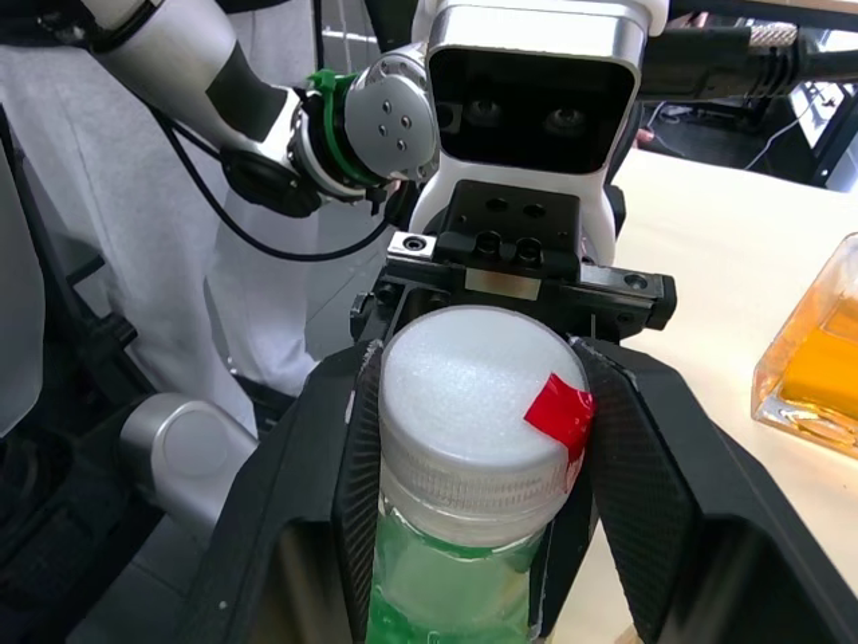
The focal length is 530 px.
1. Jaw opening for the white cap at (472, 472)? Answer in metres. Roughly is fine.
0.03 m or so.
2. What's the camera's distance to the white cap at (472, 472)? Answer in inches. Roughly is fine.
3 in or so.
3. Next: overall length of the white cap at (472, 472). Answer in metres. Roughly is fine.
0.04 m.
